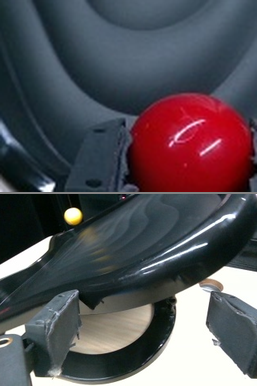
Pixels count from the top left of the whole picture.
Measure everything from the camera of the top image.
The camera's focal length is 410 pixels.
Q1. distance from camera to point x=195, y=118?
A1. 8.9 cm

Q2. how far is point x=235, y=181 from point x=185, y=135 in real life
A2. 1.6 cm

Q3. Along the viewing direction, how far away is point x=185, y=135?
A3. 8.8 cm

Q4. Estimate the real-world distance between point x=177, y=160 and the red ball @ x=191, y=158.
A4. 0.3 cm

